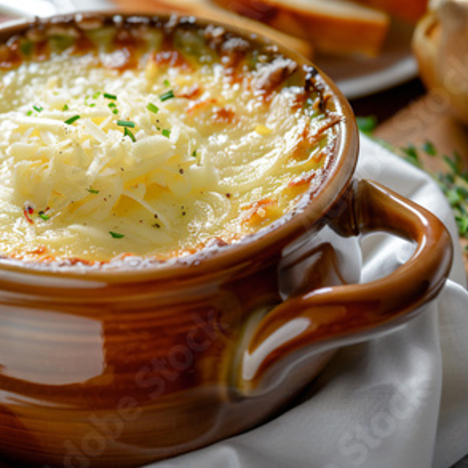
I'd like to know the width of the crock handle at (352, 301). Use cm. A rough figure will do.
Roughly 3 cm
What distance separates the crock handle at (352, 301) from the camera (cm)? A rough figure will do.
Roughly 30 cm
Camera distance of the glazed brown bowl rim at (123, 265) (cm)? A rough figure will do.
Roughly 30 cm
